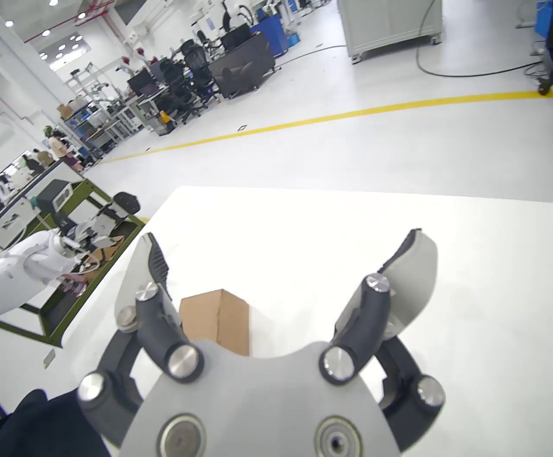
what's the gap in depth from the surface at (x=302, y=161) to the surface at (x=225, y=24)
[A] 0.57 m
[B] 0.98 m
Answer: [B]
How far into the scene is the carton at (x=216, y=318), counting from the camera?
[A] 0.29 m
[B] 0.61 m
[C] 0.06 m
[D] 0.13 m
Answer: [A]
Give the depth of the surface at (x=452, y=361) relative to the camera.
[A] 0.20 m
[B] 0.10 m
[C] 0.05 m
Answer: [A]
Camera-to-surface at (x=286, y=18) range?
[A] 3.56 m
[B] 1.49 m
[C] 2.31 m
Answer: [A]
Estimate how far from the lens the surface at (x=398, y=141) is.
[A] 5.95 m
[B] 12.74 m
[C] 2.78 m
[D] 1.30 m
Answer: [D]
